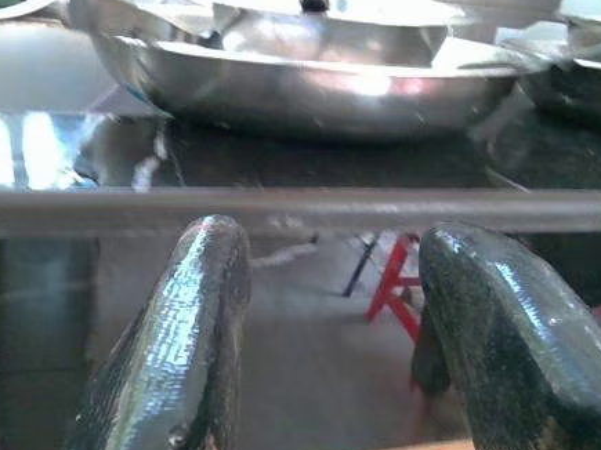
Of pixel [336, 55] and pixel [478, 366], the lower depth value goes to pixel [478, 366].
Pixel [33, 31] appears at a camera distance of 21 inches.
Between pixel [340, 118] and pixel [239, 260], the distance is 4 inches.
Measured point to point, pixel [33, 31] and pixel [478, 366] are 23 inches apart.
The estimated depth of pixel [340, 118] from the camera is 7 inches.
